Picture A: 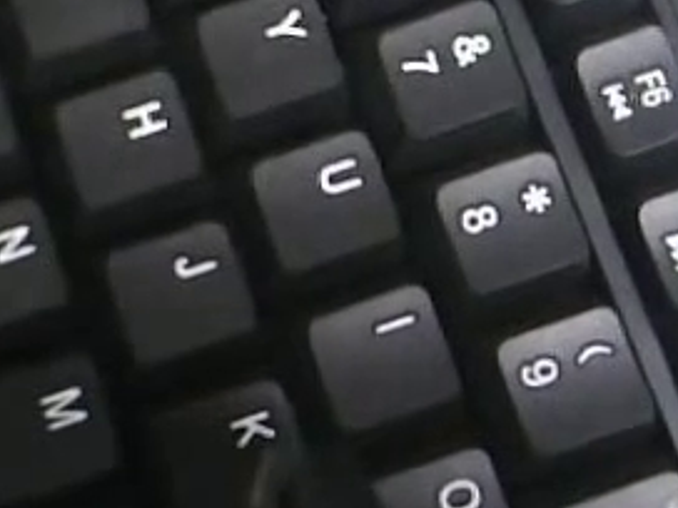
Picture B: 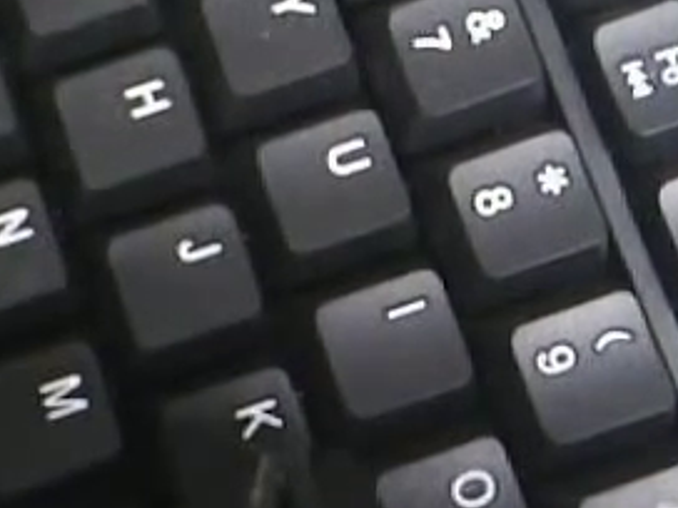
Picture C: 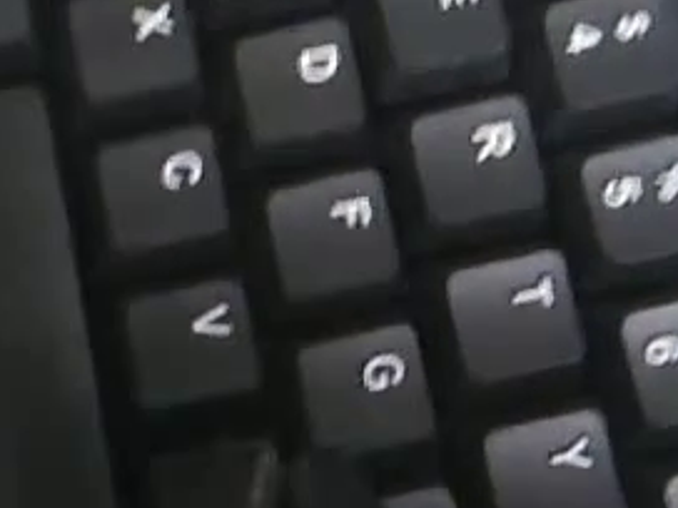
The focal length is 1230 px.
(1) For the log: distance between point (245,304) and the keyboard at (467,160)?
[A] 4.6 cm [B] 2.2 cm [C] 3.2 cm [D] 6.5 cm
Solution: C
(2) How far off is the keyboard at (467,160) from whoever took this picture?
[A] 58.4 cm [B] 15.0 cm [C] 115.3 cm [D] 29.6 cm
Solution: B
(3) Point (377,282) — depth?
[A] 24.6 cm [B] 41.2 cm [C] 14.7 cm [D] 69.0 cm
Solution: C
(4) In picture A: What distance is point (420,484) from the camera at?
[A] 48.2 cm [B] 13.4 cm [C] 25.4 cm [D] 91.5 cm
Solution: B
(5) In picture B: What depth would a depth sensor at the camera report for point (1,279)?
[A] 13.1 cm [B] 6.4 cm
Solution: A
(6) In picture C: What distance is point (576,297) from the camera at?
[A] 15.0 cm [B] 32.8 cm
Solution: A
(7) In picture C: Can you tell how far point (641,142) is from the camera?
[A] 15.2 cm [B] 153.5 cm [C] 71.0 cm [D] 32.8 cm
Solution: A
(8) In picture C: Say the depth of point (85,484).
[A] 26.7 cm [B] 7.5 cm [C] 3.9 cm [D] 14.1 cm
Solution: D
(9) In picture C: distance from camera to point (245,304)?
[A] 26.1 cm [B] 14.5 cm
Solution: B
